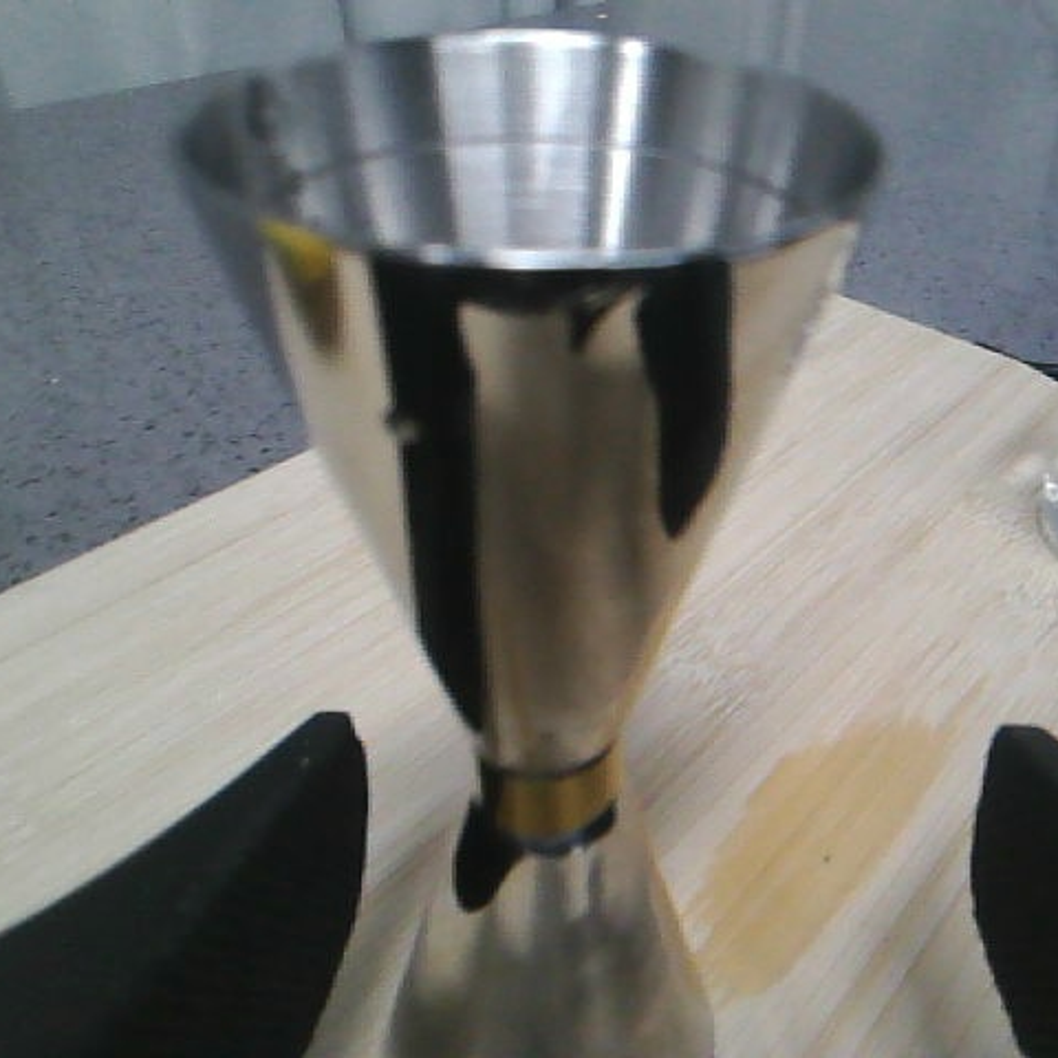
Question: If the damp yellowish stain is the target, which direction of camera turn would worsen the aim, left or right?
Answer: left

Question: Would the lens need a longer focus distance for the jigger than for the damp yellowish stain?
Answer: no

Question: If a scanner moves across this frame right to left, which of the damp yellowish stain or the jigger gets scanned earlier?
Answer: the damp yellowish stain

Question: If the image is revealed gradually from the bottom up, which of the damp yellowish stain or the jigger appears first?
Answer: the damp yellowish stain

